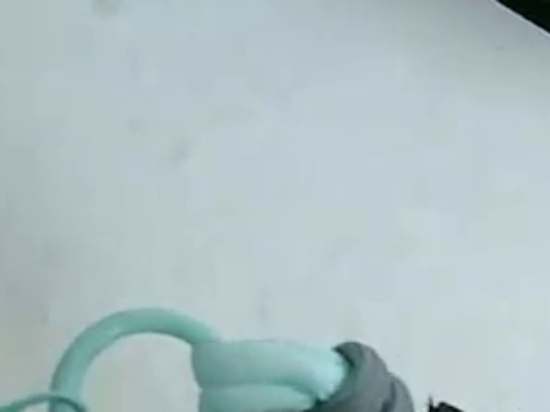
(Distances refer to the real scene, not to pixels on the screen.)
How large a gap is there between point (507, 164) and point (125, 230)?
0.590 ft

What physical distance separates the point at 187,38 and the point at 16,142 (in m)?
0.088

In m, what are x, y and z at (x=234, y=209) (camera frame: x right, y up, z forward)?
(-0.017, -0.002, 0.363)

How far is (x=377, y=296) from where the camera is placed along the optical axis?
0.358 metres

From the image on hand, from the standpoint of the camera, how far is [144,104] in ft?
1.236

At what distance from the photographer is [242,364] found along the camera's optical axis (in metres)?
0.128

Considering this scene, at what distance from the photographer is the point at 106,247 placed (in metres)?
0.345

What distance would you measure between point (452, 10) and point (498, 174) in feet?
0.305

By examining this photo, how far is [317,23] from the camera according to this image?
41.4 cm

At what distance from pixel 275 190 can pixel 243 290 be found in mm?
49

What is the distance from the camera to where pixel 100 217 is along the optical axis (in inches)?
13.78

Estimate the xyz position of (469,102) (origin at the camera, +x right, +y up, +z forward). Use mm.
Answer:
(95, 51, 413)

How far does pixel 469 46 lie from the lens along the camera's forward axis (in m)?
0.429

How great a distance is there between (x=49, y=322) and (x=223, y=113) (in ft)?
0.381

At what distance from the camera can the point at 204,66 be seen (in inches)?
15.40

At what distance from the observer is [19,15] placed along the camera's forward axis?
382 millimetres

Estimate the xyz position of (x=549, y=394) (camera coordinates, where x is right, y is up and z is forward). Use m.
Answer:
(0.119, -0.082, 0.354)

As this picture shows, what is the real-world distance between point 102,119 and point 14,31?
5.0cm
